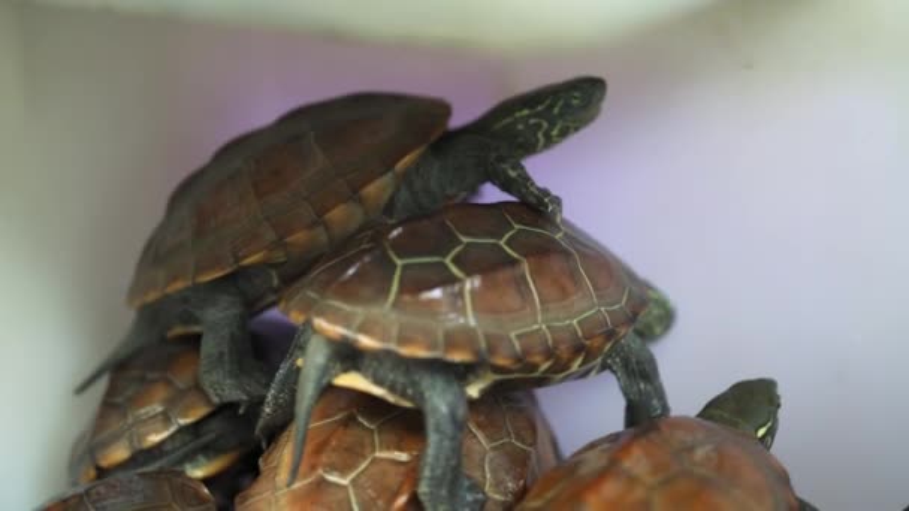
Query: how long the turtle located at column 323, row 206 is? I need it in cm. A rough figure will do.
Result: Roughly 20 centimetres.
